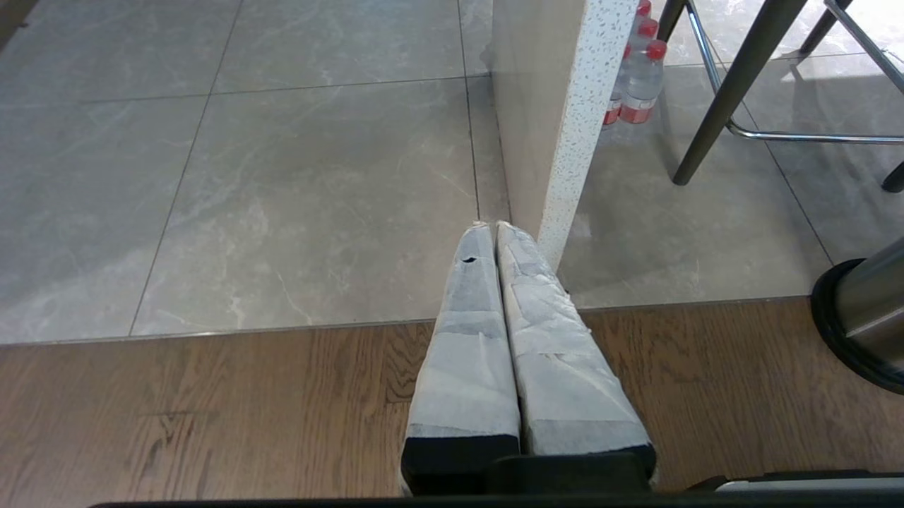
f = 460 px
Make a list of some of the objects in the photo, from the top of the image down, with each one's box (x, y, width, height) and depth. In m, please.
white speckled panel: [492, 0, 144, 268]; 0.443 m
bar stool: [658, 0, 246, 193]; 0.738 m
plastic water bottle: [629, 18, 30, 30]; 0.836 m
plastic water bottle: [619, 40, 48, 83]; 0.849 m
plastic water bottle: [603, 44, 28, 84]; 0.895 m
metal trash can: [811, 238, 93, 156]; 0.695 m

